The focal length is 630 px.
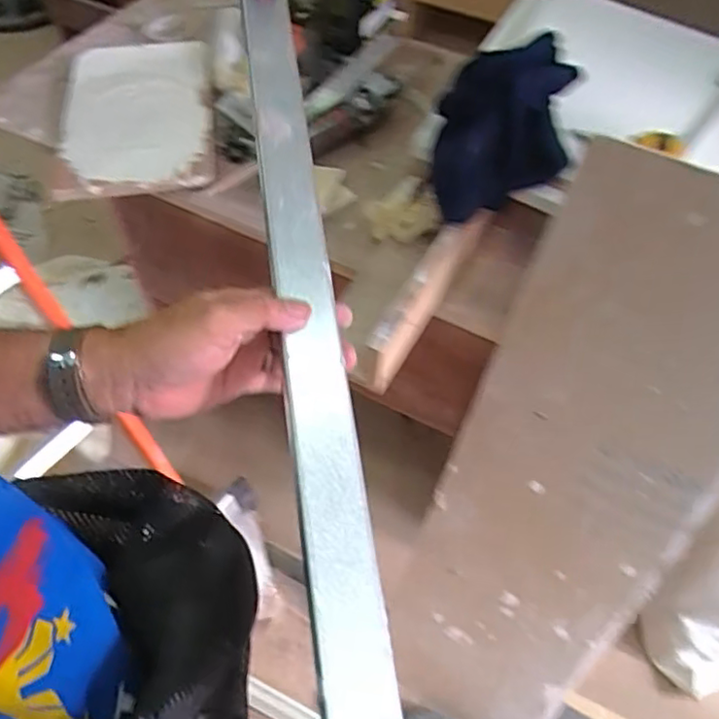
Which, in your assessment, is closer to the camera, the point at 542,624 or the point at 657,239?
the point at 657,239

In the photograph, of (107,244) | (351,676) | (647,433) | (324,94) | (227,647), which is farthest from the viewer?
(107,244)

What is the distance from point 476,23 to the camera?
2470 millimetres

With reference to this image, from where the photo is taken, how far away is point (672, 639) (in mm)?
1249

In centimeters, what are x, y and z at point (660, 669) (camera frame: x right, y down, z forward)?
(63.1, 65.1, 131.1)

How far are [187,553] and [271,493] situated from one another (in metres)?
1.112

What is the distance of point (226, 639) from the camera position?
34.0 cm

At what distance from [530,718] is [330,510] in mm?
1026

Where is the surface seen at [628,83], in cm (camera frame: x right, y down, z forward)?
(49.7, -51.1, 119.0)

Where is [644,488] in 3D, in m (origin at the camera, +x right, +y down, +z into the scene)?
(0.381, 0.172, 0.843)

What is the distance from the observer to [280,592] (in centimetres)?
134.7

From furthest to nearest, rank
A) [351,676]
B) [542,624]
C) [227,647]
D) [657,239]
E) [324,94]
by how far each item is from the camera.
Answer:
[324,94] > [542,624] > [657,239] > [227,647] > [351,676]

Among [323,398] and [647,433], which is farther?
[647,433]

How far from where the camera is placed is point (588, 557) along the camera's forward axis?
3.024 feet

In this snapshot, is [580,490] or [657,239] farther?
[580,490]

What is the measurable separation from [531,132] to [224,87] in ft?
1.818

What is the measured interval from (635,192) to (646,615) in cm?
93.3

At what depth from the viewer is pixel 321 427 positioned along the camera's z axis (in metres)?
0.353

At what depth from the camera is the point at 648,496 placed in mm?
845

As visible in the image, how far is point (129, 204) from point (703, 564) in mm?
1185

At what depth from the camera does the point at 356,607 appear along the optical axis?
1.020 ft

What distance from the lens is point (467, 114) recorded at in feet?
2.591

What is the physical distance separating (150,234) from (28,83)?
0.376 meters
